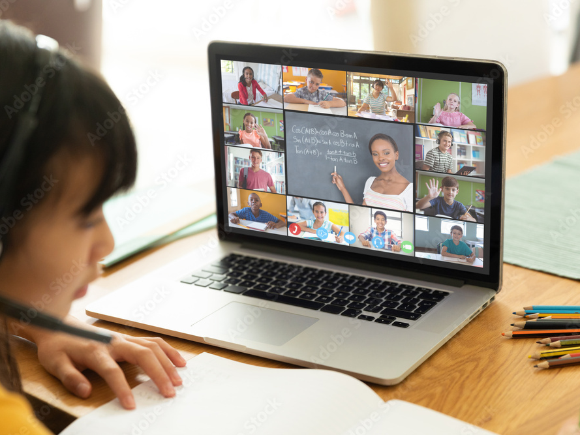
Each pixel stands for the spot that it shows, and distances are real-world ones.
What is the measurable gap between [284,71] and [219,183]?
0.21 metres

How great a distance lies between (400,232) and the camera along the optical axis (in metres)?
0.86

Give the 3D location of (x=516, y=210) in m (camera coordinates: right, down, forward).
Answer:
(0.39, -0.01, 1.13)

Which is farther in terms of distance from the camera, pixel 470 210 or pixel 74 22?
pixel 74 22

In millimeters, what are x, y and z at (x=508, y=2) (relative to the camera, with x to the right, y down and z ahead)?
(956, -941, 2844)

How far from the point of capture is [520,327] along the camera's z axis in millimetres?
746

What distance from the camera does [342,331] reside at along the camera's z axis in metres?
0.75

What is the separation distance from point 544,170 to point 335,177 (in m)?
0.60

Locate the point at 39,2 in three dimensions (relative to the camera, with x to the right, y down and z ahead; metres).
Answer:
(-0.41, -0.36, 1.09)

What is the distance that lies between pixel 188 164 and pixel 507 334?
133 centimetres

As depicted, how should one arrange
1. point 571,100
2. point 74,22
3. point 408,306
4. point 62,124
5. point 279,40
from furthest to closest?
point 279,40, point 571,100, point 74,22, point 408,306, point 62,124

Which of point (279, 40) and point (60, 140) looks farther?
point (279, 40)

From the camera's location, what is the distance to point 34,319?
18.8 inches

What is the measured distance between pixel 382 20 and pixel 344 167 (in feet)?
5.20

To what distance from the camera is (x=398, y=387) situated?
2.18 feet

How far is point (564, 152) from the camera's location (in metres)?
1.38

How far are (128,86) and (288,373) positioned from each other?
3.32 metres

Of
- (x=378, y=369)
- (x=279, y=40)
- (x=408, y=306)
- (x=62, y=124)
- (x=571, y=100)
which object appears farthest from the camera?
(x=279, y=40)

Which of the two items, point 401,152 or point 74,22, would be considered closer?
point 401,152

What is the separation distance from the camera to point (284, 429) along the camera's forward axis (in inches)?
23.5

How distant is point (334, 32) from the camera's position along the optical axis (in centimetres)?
275

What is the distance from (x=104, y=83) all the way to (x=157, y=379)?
1.01 ft

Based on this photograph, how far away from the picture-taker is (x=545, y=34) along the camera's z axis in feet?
9.87
